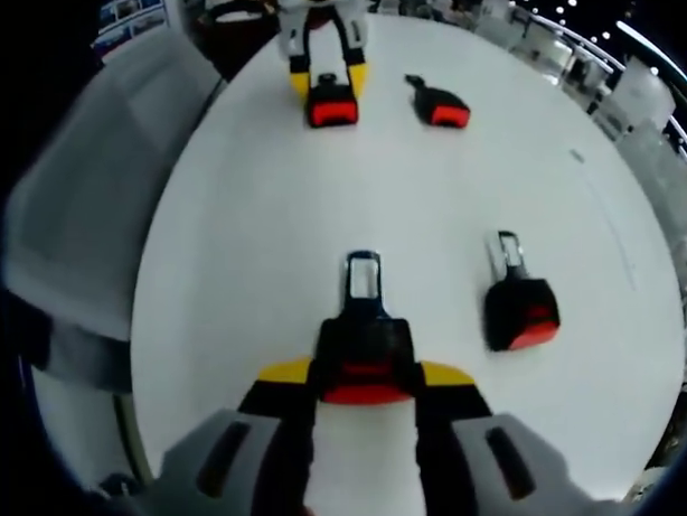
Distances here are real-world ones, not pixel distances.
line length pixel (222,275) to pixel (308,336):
0.08 m
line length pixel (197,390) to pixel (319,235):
0.14 m
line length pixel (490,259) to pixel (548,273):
0.07 m
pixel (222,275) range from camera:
0.15 m
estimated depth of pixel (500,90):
0.30 m
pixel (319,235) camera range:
0.16 m
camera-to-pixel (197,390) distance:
0.12 m
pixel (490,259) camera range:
0.15 m
